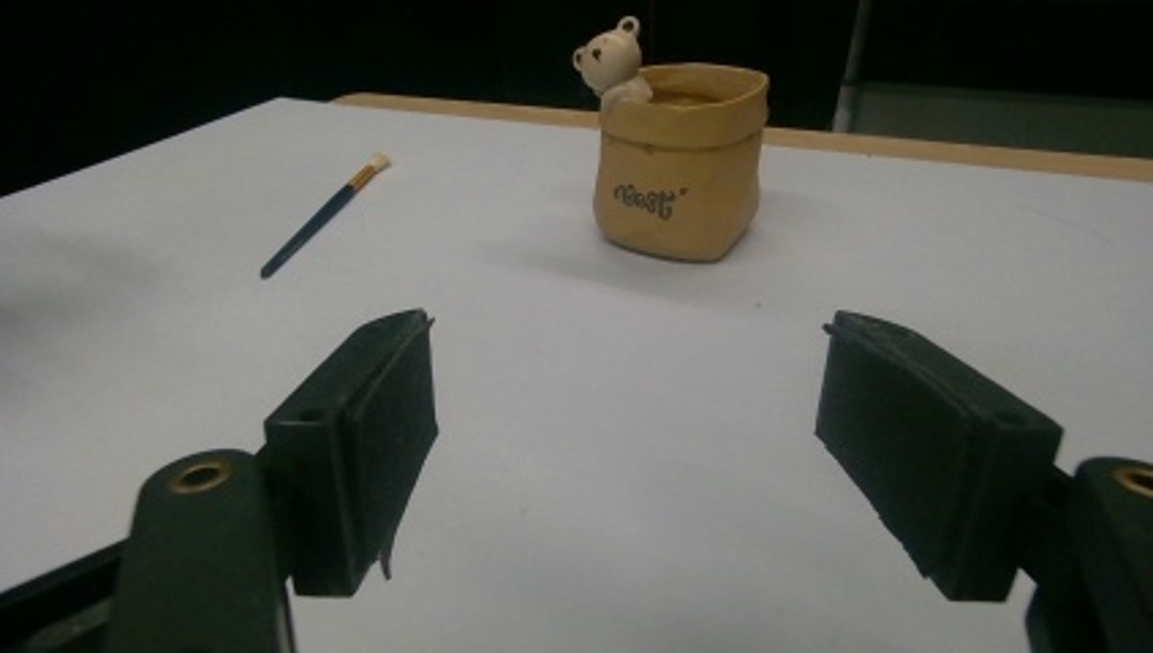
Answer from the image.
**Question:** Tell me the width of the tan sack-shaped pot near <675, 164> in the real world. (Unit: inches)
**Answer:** 2.9 in

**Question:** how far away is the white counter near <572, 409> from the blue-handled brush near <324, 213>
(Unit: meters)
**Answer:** 0.250 m

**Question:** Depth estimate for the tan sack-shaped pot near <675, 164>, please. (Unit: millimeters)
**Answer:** 262 mm

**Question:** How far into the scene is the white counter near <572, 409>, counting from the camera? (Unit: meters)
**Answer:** 0.220 m

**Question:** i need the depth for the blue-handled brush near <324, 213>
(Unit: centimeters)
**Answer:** 38.1 cm

